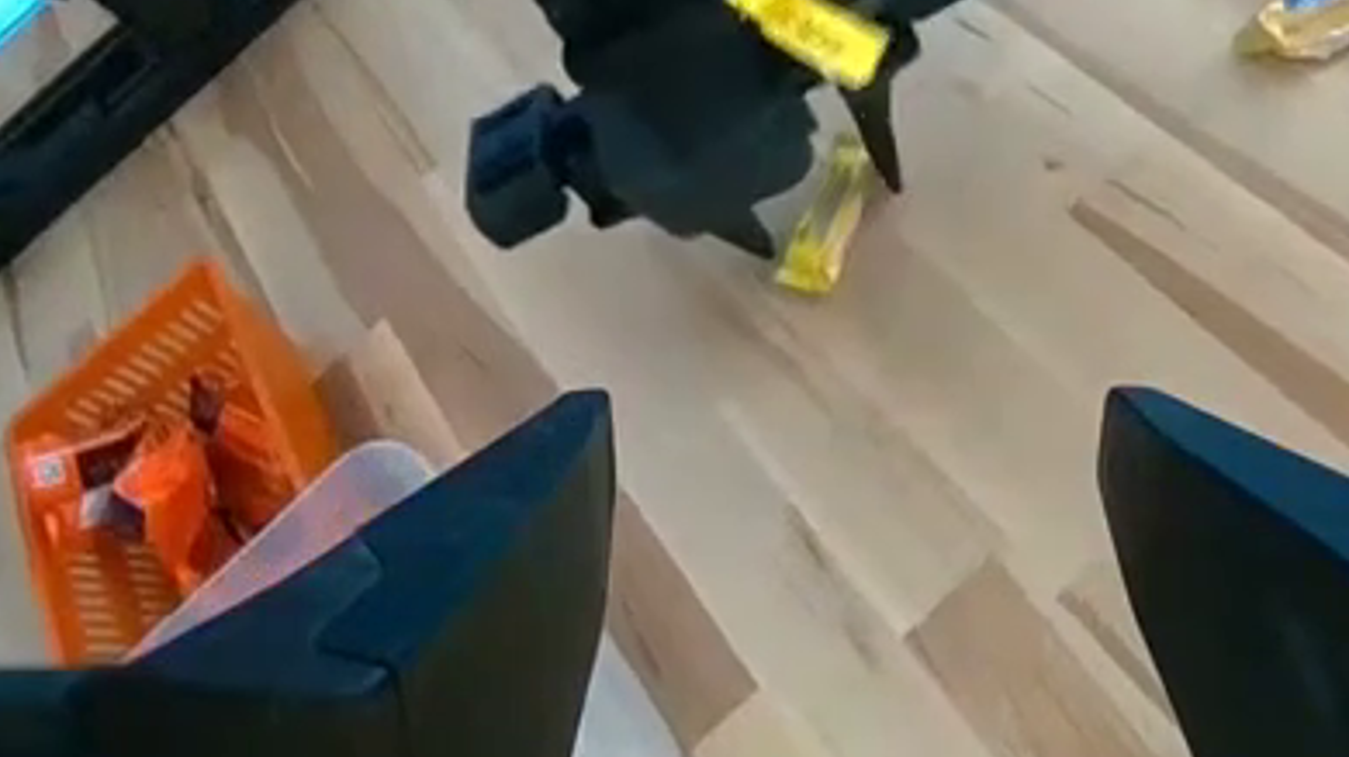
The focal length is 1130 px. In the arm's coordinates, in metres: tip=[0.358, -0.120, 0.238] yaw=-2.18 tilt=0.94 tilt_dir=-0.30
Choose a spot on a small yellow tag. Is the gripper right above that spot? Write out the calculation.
Small yellow tag: pixel (811, 22)
Going straight down, the gripper lands at: (1166, 729)
Error right in the image ≈ -0.055 m
Error up in the image ≈ 0.169 m
Image right, in the arm's axes = (cos(yaw), sin(yaw)) = (cos(-2.18), sin(-2.18)) = (-0.572, -0.820)
Image up, in the arm's axes = (-sin(yaw), cos(yaw)) = (0.820, -0.572)
Move = error right × image right + error up × image up = -0.055 × (-0.572, -0.820) + 0.169 × (0.820, -0.572) = (0.170, -0.052) m
Target = tip + move = (0.358, -0.120) + (0.170, -0.052) = (0.528, -0.172) m
Distance to move = √(0.170² + (-0.052)²) = 0.178 m
Lined up (within 0.02 m)? 0.178 ≥ 0.02, so no
